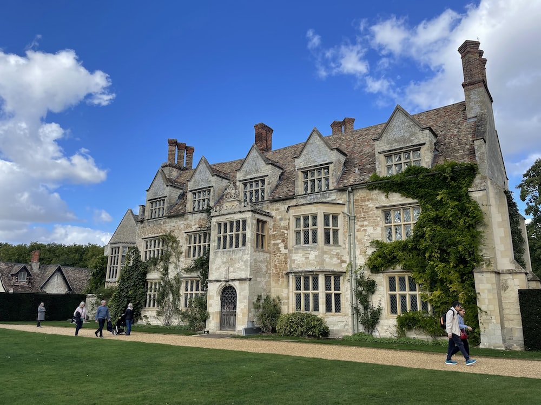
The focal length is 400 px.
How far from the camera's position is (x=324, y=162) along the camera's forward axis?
21.4 meters

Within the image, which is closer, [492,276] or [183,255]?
[492,276]

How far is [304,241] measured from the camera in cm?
2020

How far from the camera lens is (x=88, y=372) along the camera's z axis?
9508 millimetres

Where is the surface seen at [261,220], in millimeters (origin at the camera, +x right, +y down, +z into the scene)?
(-523, 1000, 21984)

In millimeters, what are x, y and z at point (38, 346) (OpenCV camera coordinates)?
(-8120, 5069, 13953)

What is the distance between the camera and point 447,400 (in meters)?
7.03

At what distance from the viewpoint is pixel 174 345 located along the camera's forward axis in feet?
49.3

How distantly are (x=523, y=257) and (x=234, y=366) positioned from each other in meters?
15.2

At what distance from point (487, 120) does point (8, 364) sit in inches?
804

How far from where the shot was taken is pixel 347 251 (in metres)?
19.5

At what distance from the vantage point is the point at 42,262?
77.4 metres

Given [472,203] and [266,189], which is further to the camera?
[266,189]

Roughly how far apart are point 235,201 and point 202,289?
20.4 ft

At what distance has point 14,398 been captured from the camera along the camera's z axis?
7.14 meters

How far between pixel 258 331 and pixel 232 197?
756 cm

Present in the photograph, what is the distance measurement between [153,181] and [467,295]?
22.3 metres

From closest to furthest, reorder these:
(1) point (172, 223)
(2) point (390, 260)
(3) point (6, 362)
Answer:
(3) point (6, 362) < (2) point (390, 260) < (1) point (172, 223)

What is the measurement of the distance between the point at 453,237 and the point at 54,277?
1807 inches

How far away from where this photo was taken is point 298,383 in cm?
848

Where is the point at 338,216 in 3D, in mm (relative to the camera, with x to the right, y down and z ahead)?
(3414, 694, 20031)

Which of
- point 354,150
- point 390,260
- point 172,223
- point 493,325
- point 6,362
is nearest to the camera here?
point 6,362
